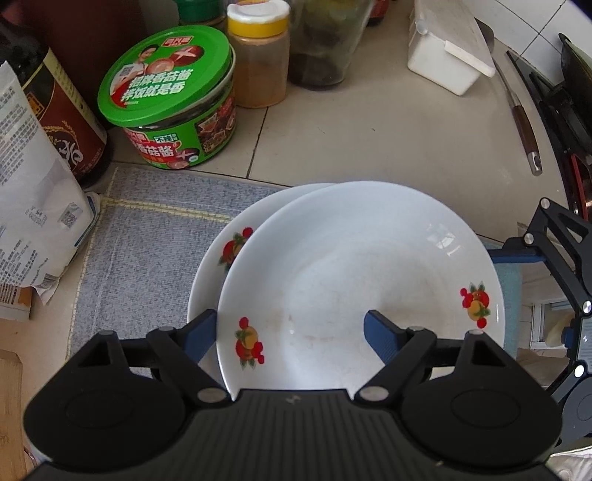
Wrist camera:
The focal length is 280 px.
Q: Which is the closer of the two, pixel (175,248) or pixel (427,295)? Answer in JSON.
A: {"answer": "pixel (427,295)"}
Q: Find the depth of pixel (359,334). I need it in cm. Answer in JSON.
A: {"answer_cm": 15.1}
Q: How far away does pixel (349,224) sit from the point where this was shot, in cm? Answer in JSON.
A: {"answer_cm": 15.4}
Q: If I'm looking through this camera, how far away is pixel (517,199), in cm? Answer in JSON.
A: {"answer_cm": 24.8}
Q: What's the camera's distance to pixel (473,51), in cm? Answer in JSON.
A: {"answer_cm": 20.3}
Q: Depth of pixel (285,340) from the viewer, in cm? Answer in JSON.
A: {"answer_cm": 14.6}
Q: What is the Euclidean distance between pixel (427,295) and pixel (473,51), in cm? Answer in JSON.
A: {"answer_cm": 28.8}
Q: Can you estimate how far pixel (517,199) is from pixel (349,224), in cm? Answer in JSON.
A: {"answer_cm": 26.3}
